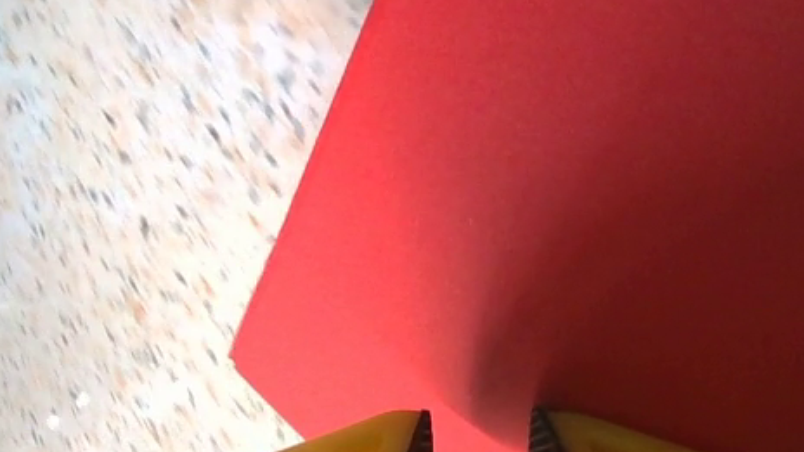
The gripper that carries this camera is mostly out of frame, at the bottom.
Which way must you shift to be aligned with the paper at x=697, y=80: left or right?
Looks like right.

